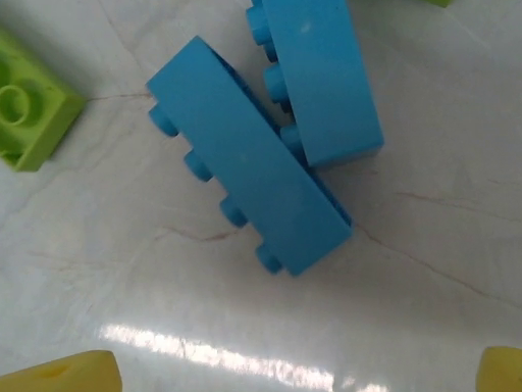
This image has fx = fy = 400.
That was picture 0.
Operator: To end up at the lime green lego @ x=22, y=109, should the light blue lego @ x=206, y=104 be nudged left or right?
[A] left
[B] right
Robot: A
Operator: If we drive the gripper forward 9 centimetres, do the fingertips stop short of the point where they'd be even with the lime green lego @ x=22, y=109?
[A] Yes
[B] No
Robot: B
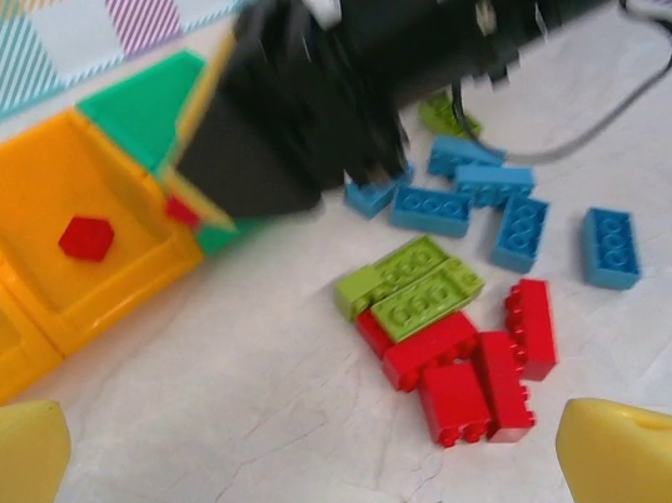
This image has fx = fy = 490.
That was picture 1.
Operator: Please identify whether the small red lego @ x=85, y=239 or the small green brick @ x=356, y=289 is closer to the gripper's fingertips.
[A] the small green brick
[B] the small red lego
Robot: A
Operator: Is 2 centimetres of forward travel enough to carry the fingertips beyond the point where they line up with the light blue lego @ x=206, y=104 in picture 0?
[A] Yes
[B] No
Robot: B
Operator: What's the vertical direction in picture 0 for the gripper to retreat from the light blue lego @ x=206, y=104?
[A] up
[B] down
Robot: B
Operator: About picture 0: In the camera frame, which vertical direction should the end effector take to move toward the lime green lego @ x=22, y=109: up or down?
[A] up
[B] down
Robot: A
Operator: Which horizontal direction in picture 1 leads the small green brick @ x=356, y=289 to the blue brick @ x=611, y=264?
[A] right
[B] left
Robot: A
